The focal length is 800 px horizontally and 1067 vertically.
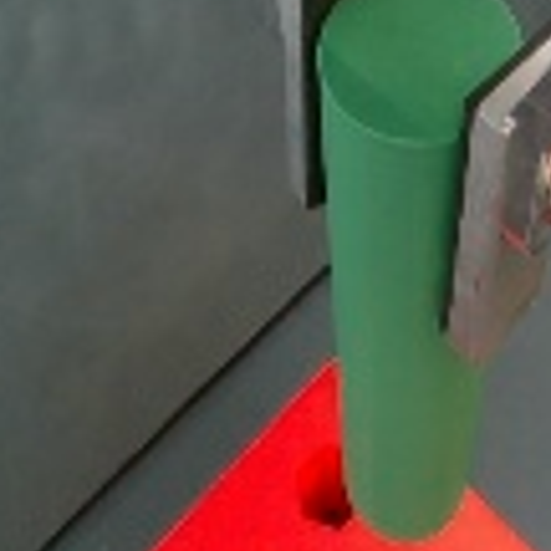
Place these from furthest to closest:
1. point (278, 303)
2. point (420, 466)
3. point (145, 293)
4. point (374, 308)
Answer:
point (278, 303) → point (145, 293) → point (420, 466) → point (374, 308)

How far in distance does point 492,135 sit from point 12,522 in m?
0.36

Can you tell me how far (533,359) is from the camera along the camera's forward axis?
45.6 cm

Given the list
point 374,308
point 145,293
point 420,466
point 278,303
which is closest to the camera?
point 374,308

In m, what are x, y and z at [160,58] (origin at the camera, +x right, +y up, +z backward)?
(-0.061, 0.087, -0.455)

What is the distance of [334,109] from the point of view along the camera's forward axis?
0.12 metres

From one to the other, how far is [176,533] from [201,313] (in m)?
0.12

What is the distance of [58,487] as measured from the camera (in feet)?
1.40

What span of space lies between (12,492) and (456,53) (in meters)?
0.35

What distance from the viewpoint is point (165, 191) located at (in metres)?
0.46

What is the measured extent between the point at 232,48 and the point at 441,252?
1.174ft

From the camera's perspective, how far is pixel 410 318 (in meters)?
0.14

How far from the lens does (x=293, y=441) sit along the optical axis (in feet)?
1.26

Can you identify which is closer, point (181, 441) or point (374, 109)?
point (374, 109)

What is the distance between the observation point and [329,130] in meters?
0.13

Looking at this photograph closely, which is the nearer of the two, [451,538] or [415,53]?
[415,53]

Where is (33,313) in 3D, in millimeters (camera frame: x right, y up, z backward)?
(-123, -16, -423)

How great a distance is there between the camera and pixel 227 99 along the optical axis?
474 mm

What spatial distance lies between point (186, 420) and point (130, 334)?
0.05 meters

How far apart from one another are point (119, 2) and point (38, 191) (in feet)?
0.28

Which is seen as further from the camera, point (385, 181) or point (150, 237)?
point (150, 237)

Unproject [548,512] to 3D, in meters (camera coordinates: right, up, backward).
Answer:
(0.144, -0.093, -0.402)

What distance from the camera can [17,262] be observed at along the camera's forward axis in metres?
0.42
